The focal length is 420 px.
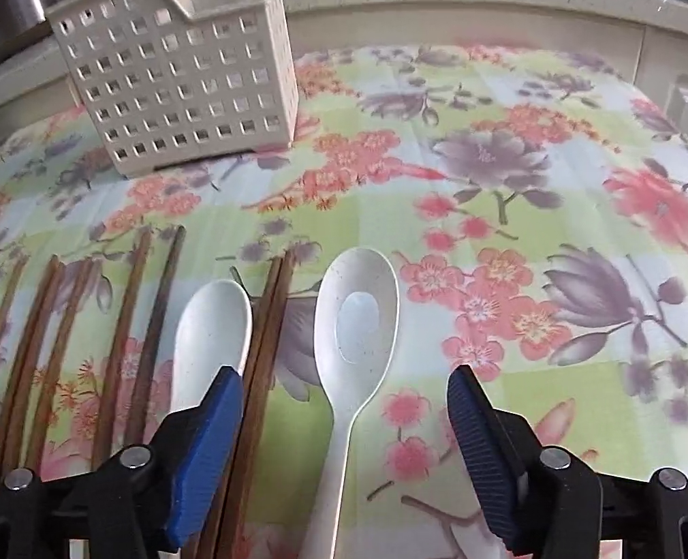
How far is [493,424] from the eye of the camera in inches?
3.50

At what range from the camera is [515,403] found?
0.482ft

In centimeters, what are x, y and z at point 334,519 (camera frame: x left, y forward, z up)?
(0.3, 12.6, -8.1)

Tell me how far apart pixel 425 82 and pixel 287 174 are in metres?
0.168

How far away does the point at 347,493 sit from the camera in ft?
0.437

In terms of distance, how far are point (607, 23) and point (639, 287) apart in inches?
15.07

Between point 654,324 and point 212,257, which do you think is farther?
point 212,257

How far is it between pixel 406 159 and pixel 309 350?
14.5 cm

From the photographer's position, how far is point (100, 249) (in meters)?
0.237

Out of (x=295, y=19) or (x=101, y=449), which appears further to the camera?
(x=295, y=19)

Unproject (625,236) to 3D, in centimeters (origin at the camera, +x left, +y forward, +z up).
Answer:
(-15.6, 19.5, 2.3)

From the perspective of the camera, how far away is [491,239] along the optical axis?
20.4 centimetres

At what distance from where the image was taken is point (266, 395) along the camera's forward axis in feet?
0.530

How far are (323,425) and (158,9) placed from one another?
9.42 inches

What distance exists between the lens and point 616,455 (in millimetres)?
125

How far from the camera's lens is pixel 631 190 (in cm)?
21.8

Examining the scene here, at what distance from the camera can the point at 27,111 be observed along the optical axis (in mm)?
446

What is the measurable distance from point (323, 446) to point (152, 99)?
236 mm

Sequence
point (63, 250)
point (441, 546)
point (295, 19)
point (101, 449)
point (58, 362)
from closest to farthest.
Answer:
1. point (441, 546)
2. point (101, 449)
3. point (58, 362)
4. point (63, 250)
5. point (295, 19)

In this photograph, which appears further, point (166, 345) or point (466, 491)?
point (166, 345)

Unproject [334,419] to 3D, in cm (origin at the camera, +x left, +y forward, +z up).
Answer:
(0.3, 15.0, -5.2)

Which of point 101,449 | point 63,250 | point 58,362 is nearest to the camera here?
point 101,449

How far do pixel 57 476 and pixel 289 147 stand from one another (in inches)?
9.62
